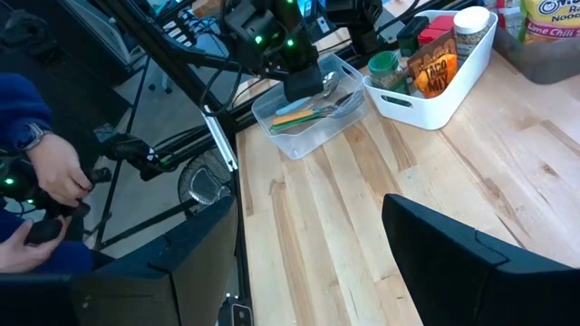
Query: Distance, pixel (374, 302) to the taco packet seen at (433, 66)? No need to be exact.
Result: 34 centimeters
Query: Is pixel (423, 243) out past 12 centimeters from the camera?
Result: no
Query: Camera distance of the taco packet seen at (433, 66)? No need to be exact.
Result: 44 centimeters
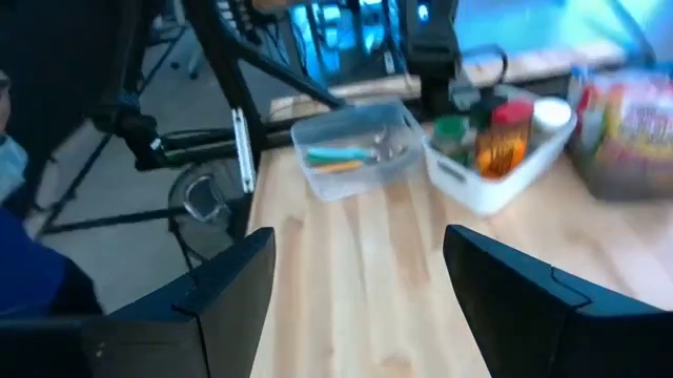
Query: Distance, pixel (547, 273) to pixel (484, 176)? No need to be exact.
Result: 45 centimeters
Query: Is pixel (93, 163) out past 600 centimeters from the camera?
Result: no
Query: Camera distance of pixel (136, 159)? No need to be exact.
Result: 72 centimeters
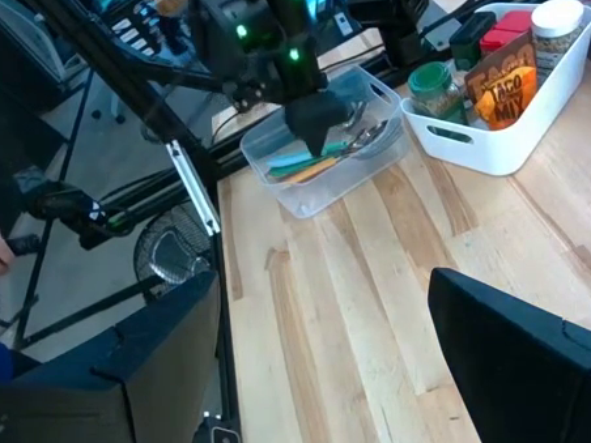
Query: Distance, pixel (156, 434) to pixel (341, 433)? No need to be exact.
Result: 38 centimeters
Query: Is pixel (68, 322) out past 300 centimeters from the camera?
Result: no
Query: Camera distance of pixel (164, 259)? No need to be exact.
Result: 128 centimeters
